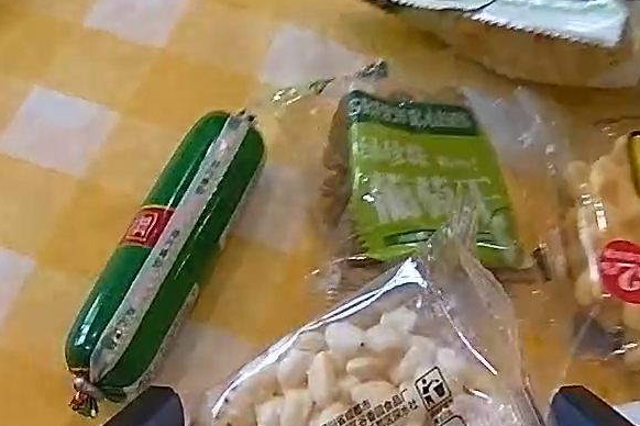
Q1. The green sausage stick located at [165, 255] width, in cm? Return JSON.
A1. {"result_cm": 2.1}

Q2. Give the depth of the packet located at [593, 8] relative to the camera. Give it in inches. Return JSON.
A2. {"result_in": 7.8}

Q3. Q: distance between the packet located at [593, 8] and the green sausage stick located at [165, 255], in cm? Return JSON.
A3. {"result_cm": 12.0}

